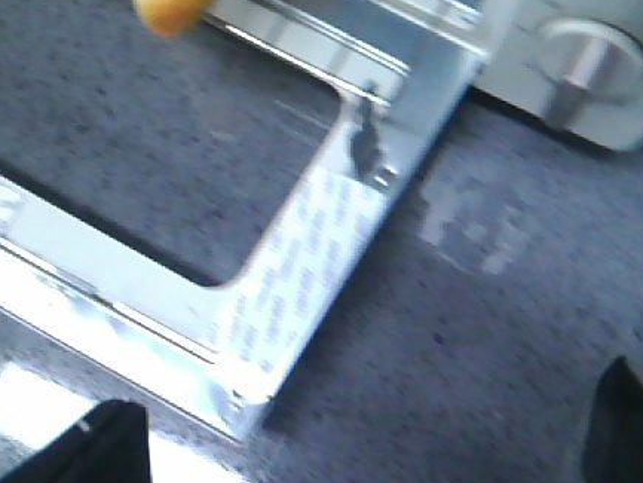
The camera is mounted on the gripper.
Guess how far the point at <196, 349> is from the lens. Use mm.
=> The depth of the point at <196, 349> is 249 mm.
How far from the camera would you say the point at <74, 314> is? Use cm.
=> The distance between the lens and the point at <74, 314> is 25 cm.
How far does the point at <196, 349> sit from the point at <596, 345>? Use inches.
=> The distance of the point at <596, 345> from the point at <196, 349> is about 6 in.
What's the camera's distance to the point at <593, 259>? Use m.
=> From the lens, the point at <593, 259> is about 0.29 m away.
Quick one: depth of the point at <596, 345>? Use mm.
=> The range from the camera to the point at <596, 345> is 279 mm.
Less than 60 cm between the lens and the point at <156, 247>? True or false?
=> True
